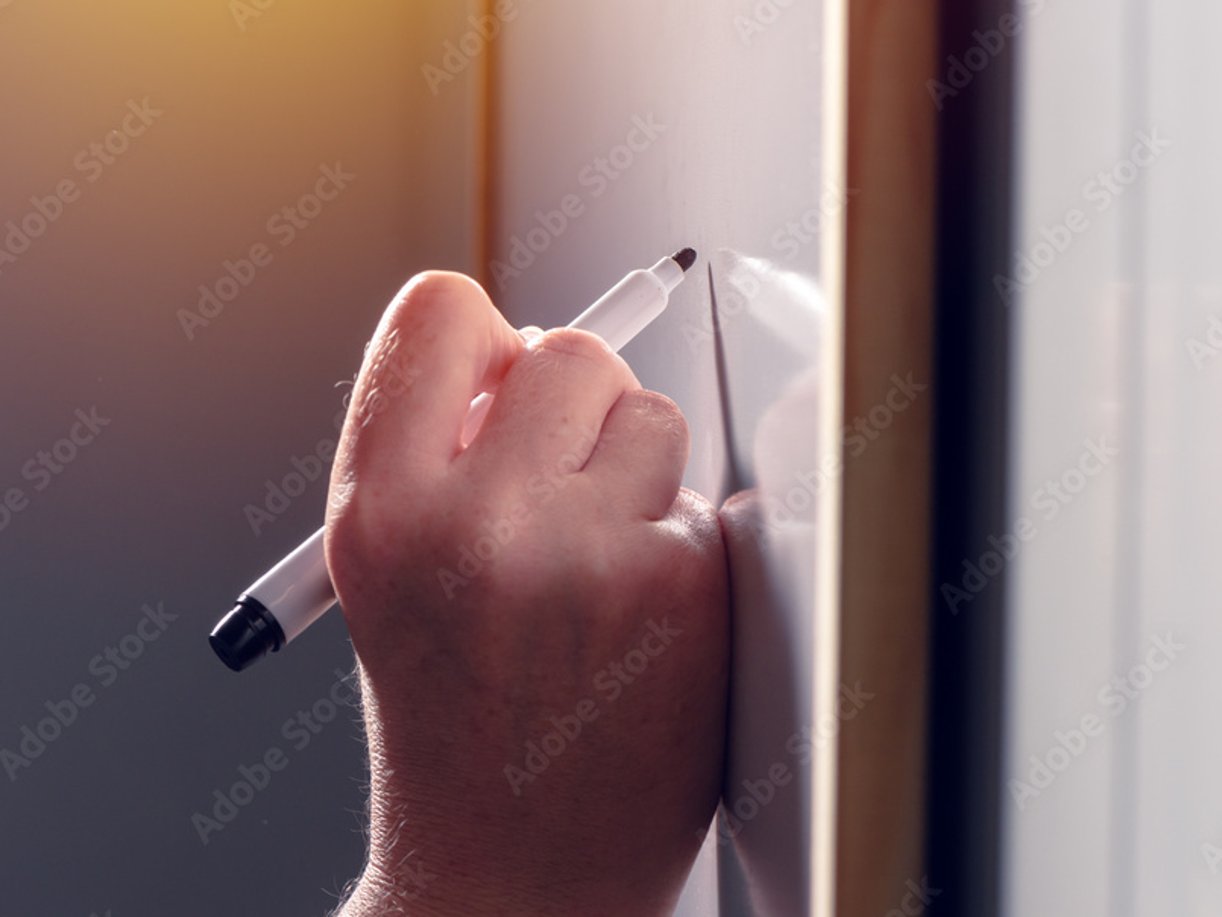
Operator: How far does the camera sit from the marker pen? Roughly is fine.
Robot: About 305 mm
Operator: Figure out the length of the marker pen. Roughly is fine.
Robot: About 123 mm
